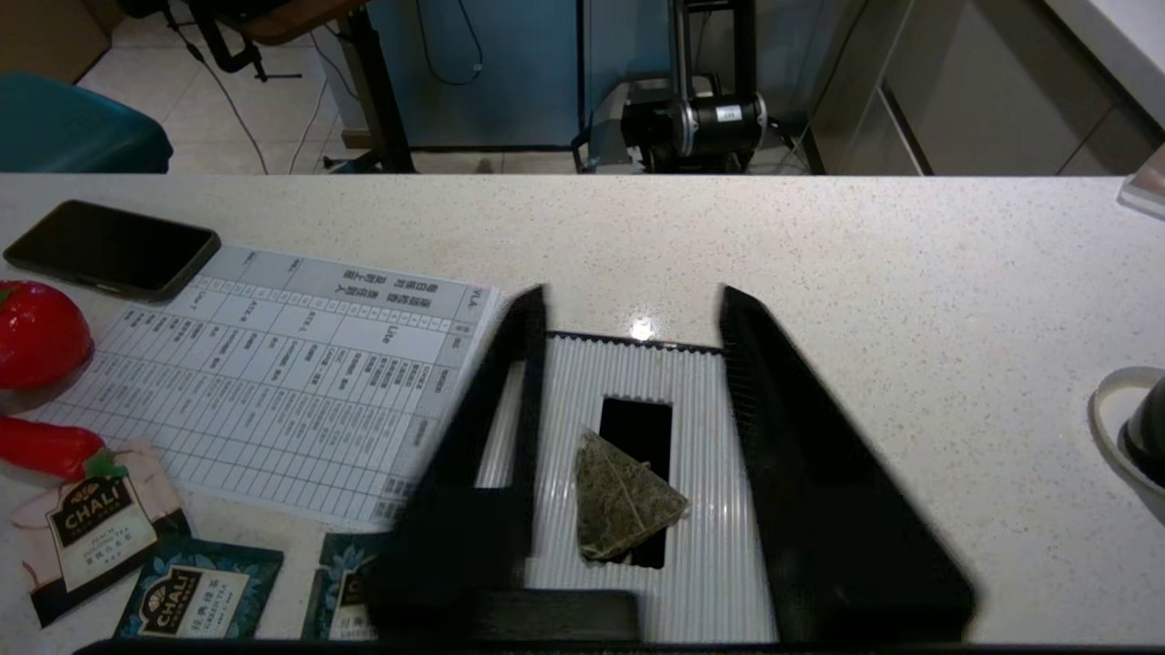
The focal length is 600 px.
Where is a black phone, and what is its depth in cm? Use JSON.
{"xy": [110, 247], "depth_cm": 51.3}
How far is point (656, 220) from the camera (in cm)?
51.8
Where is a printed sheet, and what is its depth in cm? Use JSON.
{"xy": [274, 364], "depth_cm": 45.6}
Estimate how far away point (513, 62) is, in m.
1.75
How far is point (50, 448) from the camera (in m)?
0.39
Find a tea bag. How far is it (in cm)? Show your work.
Pixel: (623, 501)
Edge pixels: (577, 533), (645, 461)
Apparent size = √((645 − 577)² + (533 − 461)²) = 99 px
Real size ≈ 3.9 cm
Distance = focal length × real size / apparent size = 600 × 3.9 / 99 = 23.6 cm
